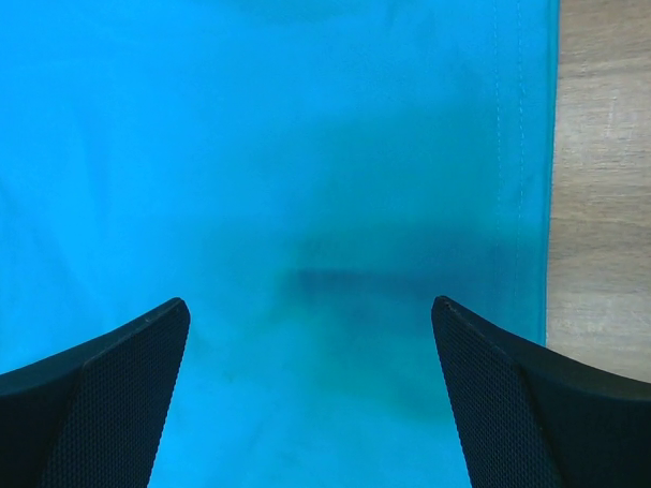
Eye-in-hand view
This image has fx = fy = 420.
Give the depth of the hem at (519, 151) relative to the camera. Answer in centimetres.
15.7 centimetres.
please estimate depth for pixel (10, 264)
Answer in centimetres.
25.9 centimetres.
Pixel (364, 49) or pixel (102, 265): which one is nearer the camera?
Pixel (364, 49).
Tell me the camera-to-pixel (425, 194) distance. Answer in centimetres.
17.1 centimetres.
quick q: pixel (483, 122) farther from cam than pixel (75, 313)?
Nope.
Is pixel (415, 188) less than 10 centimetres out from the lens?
Nope.
